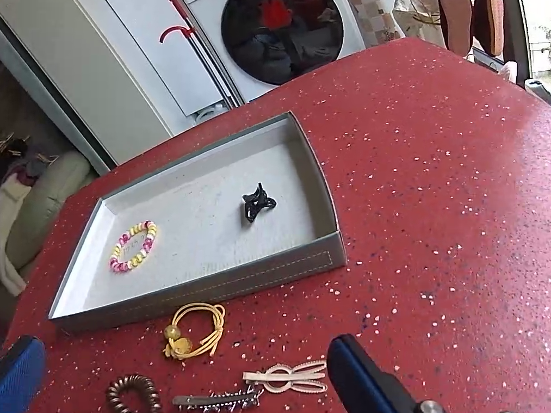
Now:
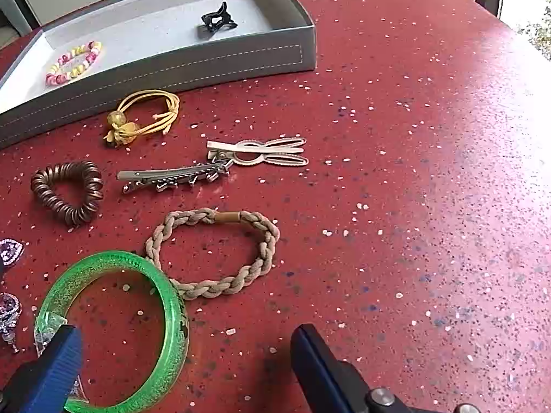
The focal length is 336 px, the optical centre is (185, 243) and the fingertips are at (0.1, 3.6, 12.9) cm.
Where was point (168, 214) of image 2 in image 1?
out of view
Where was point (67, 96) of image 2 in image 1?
[128, 306]
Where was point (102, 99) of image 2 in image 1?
[159, 308]
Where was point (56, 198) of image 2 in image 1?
[127, 410]
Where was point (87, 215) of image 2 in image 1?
out of view
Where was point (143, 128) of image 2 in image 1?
[194, 351]
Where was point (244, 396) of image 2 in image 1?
out of view
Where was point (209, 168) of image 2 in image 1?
[244, 398]
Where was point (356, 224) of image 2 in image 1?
out of view
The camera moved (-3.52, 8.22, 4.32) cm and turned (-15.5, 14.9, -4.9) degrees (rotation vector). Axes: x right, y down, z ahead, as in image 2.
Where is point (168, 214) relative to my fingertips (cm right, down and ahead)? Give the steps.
In image 1: out of view, so can't triangulate
Depth ≈ 16.3 cm
Right of the camera = (x - centre x) * depth / focal length = (168 - 185) * 16.3 / 336 = -0.8 cm
Down from the camera = (y - centre y) * depth / focal length = (214 - 243) * 16.3 / 336 = -1.4 cm
From the fingertips = (right, down, depth) - fingertips = (-0.8, -1.4, 16.3) - (0.1, 3.6, 12.9) = (-0.9, -5.0, 3.4) cm
Between the fingers? no
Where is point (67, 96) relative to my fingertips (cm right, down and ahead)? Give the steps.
In image 1: (128, 306)
Lens distortion: too large to triangulate
Depth ≈ 22.2 cm
Right of the camera ≈ -8.8 cm
Down from the camera ≈ -11.0 cm
From the fingertips = (right, down, depth) - fingertips = (-8.8, -11.0, 22.2) - (0.1, 3.6, 12.9) = (-8.9, -14.6, 9.3) cm
Between the fingers? no
